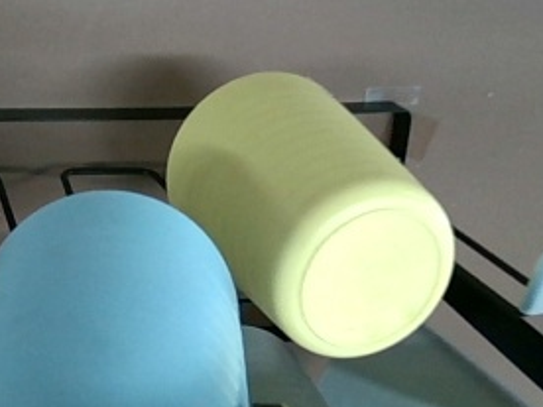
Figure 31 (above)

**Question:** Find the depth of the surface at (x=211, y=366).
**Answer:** about 14.9 centimetres

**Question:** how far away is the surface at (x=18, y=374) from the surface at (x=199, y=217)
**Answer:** about 13.2 centimetres

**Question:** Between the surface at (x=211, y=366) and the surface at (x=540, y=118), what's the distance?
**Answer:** about 35.0 centimetres

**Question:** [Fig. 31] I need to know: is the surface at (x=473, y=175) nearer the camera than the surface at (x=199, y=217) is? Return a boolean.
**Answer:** false

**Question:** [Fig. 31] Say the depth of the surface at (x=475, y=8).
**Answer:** about 40.3 centimetres

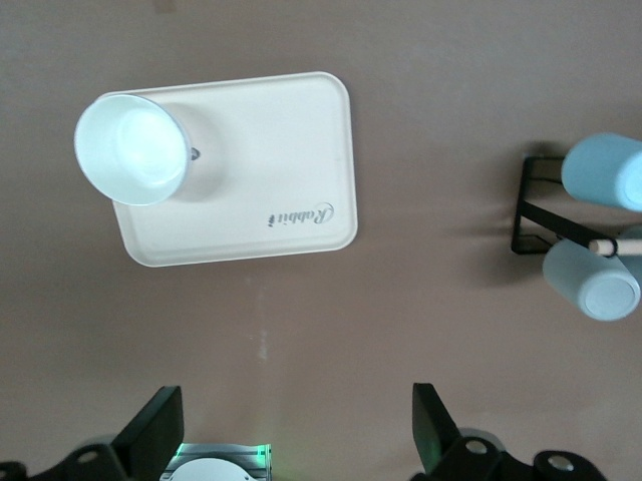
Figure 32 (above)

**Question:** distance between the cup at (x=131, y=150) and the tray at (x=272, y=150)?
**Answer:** about 16.8 centimetres

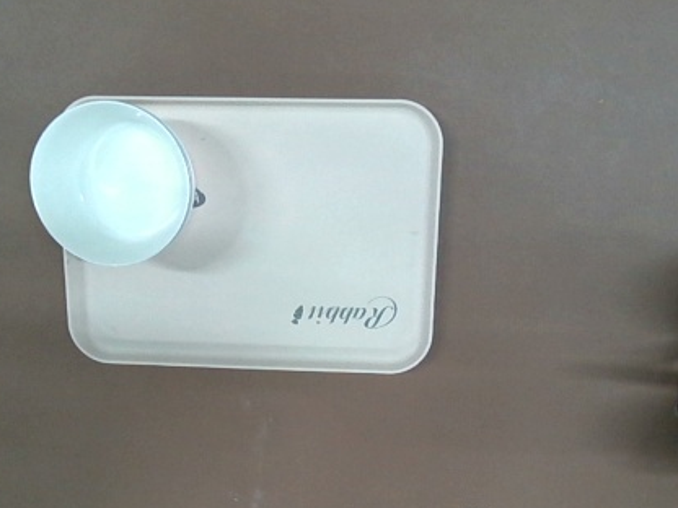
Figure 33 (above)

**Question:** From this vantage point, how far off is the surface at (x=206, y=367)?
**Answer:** about 53.8 centimetres

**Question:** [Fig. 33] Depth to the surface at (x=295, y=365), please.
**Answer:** about 53.5 centimetres

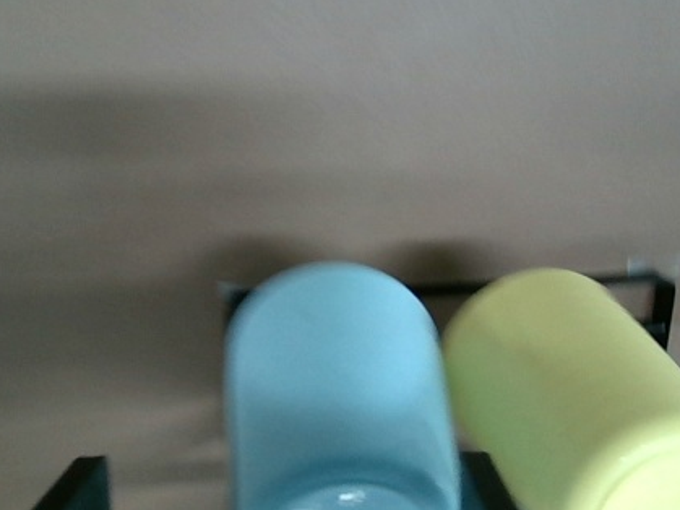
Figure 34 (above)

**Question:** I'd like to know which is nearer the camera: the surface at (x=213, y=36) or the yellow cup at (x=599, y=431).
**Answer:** the yellow cup at (x=599, y=431)

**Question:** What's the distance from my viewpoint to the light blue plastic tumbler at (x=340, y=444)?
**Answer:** about 16.2 centimetres

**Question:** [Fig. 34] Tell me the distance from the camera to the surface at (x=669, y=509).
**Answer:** about 17.4 centimetres

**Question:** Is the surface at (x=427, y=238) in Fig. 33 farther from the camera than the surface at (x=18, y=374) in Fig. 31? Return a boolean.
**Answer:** true

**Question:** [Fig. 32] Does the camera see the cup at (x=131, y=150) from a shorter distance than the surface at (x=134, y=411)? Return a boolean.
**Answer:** true

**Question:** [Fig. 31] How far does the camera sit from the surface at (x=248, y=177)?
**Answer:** about 24.0 centimetres

